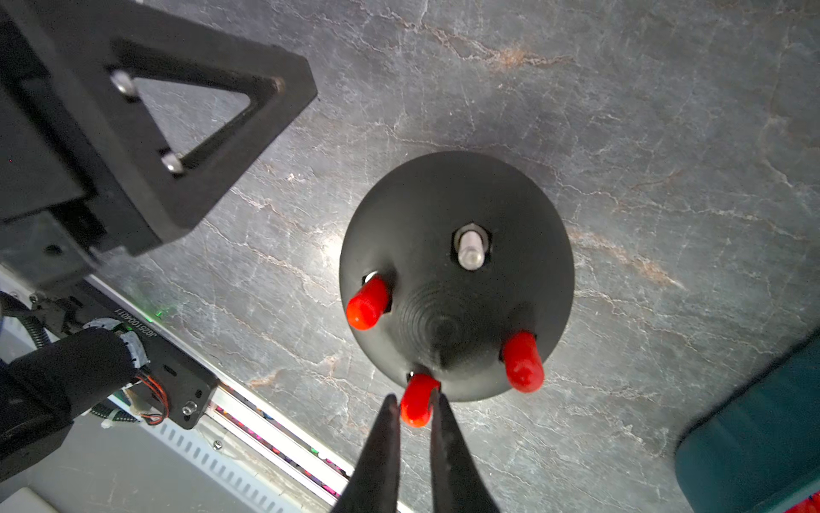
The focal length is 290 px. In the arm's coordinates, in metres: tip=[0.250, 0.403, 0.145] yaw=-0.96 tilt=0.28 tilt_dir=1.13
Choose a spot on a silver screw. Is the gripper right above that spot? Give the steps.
Silver screw: pixel (121, 79)
Where the gripper would land: (414, 410)
Error right in the image ≈ -0.084 m
Error up in the image ≈ 0.097 m
Image right, in the arm's axes = (cos(yaw), sin(yaw)) = (cos(-0.96), sin(-0.96)) = (0.574, -0.819)
Image up, in the arm's axes = (-sin(yaw), cos(yaw)) = (0.819, 0.574)
Move = error right * image right + error up * image up = -0.084 * (0.574, -0.819) + 0.097 * (0.819, 0.574) = (0.031, 0.124) m
Target = tip + move = (0.250, 0.403) + (0.031, 0.124) = (0.281, 0.527) m
Length of the move = sqrt(0.031^2 + 0.124^2) = 0.128 m
Lined up (within 0.02 m)? 0.128 >= 0.02, so no
